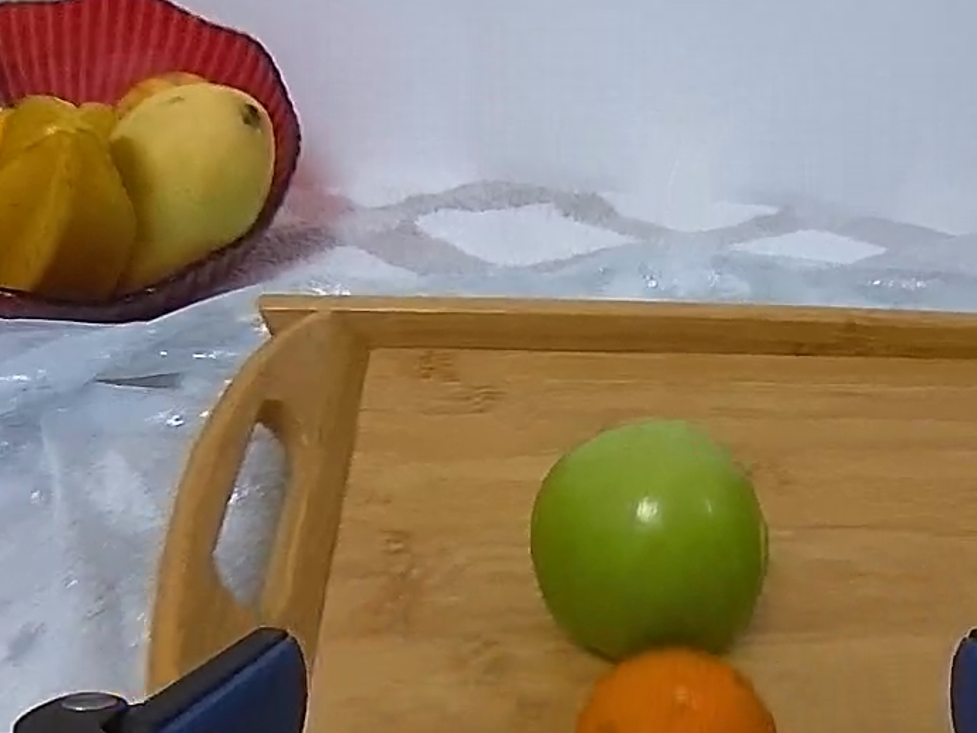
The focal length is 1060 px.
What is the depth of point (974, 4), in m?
0.618
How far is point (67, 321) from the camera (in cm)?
35.6
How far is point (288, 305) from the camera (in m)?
0.378
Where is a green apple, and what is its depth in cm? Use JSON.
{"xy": [644, 520], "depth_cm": 24.1}
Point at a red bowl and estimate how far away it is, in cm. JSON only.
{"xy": [79, 48], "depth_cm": 49.1}
